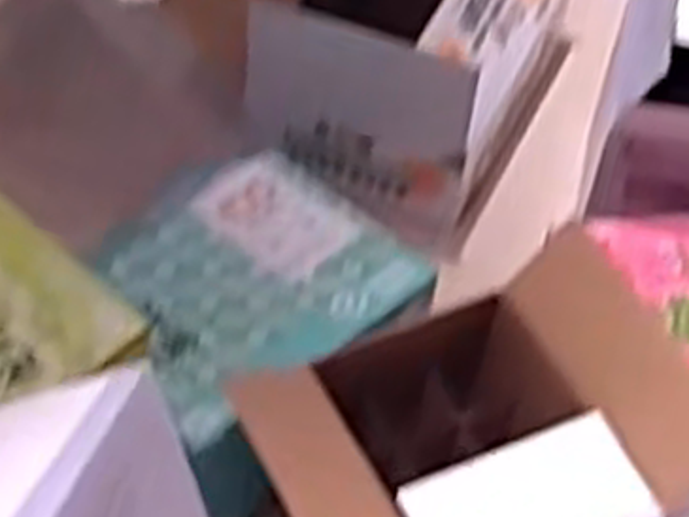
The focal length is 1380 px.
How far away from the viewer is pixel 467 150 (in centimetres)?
178.2

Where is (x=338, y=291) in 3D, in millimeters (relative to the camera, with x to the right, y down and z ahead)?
(-7, 37, 1572)

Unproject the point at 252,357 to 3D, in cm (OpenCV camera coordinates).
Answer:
(-9.8, 10.5, 146.8)

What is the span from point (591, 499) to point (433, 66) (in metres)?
0.639

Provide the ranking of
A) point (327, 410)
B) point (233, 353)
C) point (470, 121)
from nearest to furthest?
point (327, 410)
point (233, 353)
point (470, 121)

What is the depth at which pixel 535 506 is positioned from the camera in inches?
51.68

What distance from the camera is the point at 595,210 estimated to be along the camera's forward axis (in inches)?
68.47

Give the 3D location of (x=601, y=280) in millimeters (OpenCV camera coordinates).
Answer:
(248, 22, 1410)

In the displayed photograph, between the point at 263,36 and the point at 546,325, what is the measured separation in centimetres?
61.3

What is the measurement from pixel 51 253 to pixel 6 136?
74.6 centimetres

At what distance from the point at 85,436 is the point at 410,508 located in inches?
32.15

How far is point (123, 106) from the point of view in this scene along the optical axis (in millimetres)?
2031

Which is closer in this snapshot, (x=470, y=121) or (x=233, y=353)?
(x=233, y=353)

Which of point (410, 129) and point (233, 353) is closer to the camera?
point (233, 353)

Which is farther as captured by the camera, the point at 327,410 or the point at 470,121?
the point at 470,121

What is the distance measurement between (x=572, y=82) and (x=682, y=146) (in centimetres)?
46.4

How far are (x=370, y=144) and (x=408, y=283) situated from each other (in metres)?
0.317

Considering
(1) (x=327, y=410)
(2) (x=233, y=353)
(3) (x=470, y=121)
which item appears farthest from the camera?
(3) (x=470, y=121)

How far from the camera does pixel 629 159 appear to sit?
1.705 metres

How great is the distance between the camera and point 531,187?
1.989 metres

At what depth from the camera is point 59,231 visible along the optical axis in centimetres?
206.5

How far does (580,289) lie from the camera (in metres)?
1.421

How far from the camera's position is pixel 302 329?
1.532 metres
